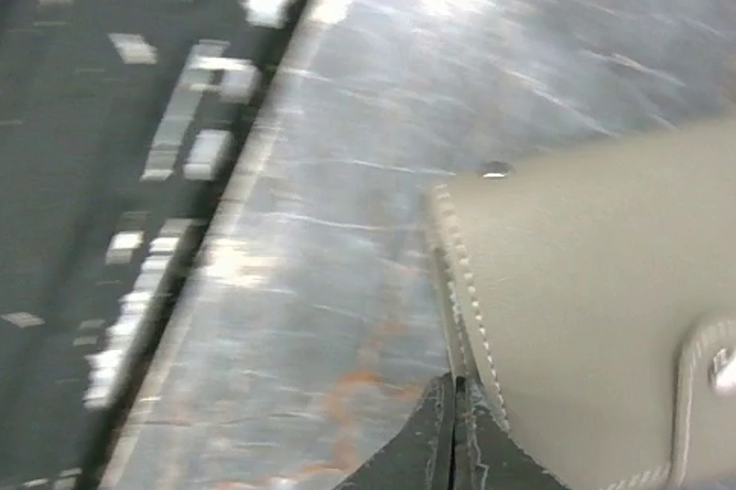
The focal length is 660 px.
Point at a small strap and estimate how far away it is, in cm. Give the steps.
Position in the image: (723, 352)
Endpoints: (715, 475), (724, 318)
Size in pixels = √((724 − 715)² + (475 − 318)²) = 157 px
Actual size ≈ 3.6 cm
Depth = focal length × actual size / size in pixels = 660 × 3.6 / 157 = 15.1 cm
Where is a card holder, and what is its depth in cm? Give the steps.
Position in the image: (677, 274)
Endpoints: (648, 134), (722, 475)
Size in pixels = √((722 − 648)² + (475 − 134)²) = 349 px
Actual size ≈ 7.8 cm
Depth = focal length × actual size / size in pixels = 660 × 7.8 / 349 = 14.8 cm
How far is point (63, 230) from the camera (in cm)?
13.9
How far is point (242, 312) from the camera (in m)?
0.148
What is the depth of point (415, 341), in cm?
15.6
